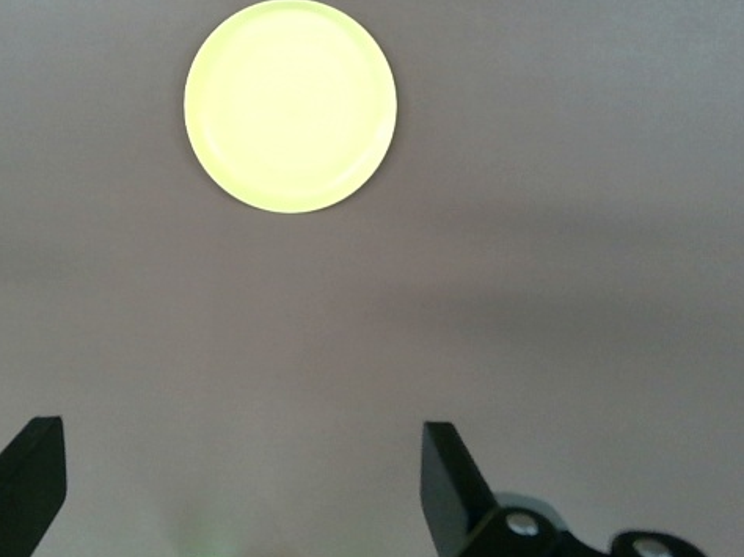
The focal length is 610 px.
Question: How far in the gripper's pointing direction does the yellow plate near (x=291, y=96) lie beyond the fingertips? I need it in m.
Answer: Approx. 0.396 m.

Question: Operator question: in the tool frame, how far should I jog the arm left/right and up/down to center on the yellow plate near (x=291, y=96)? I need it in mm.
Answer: Right: 16 mm and up: 121 mm.

